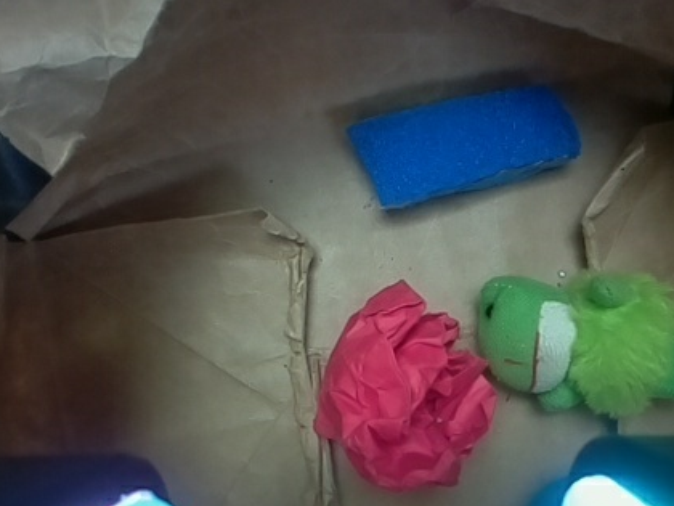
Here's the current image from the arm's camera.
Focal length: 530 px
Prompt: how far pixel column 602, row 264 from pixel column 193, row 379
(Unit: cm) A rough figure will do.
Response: About 15 cm

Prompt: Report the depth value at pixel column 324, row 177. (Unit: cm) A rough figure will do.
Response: About 19 cm

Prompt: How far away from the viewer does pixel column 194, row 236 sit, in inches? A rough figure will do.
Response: About 7 in

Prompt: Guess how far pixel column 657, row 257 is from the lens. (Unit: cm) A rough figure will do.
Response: About 18 cm

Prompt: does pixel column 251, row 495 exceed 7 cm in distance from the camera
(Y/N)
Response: Y

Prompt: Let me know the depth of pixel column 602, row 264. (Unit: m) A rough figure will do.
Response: About 0.18 m

